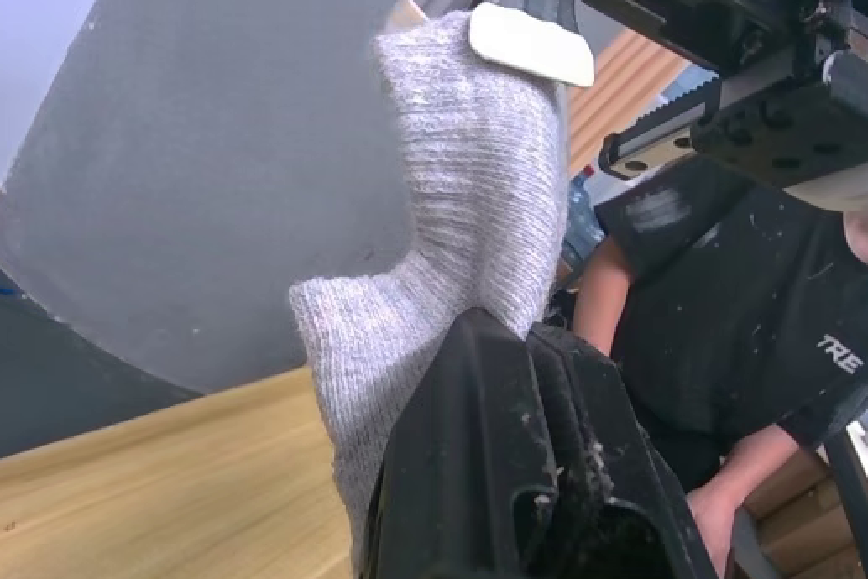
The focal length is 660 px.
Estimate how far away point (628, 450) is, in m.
0.067
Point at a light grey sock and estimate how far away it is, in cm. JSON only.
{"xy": [481, 126], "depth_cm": 10.1}
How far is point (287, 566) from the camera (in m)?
0.312
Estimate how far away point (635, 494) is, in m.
0.062
